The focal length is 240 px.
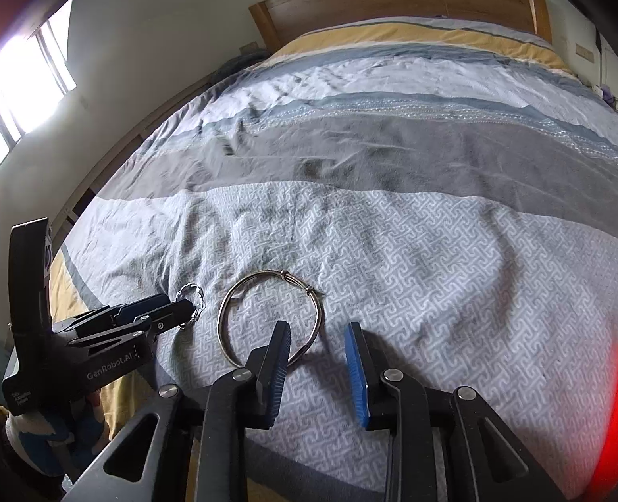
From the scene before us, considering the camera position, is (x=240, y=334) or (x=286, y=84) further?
(x=286, y=84)

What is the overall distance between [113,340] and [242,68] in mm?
1808

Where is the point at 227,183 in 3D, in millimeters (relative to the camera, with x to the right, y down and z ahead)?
(-91, -75, 256)

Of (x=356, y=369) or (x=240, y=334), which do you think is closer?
(x=356, y=369)

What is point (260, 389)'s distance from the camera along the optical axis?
0.227ft

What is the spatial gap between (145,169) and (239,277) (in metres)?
0.53

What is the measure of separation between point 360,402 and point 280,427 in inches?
2.34

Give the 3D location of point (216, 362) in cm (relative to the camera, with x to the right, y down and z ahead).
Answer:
(-5.9, 6.9, 13.3)

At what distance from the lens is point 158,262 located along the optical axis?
0.698 feet

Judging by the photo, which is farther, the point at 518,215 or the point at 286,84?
the point at 286,84

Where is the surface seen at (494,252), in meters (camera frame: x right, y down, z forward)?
(0.109, -0.001, 0.114)

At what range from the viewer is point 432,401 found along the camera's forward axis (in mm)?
61

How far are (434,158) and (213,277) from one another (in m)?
0.20

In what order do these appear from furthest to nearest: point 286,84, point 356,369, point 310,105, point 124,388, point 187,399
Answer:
1. point 286,84
2. point 310,105
3. point 124,388
4. point 356,369
5. point 187,399

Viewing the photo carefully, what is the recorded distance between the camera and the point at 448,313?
10.7 centimetres

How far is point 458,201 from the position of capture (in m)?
0.14

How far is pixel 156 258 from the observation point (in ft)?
0.72

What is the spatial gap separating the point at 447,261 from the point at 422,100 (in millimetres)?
268

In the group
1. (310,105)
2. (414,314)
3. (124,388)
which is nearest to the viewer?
(414,314)

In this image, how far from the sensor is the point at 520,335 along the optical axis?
84 millimetres

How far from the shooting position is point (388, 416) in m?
0.06

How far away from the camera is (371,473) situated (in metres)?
0.07

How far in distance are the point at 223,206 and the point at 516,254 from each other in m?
0.24
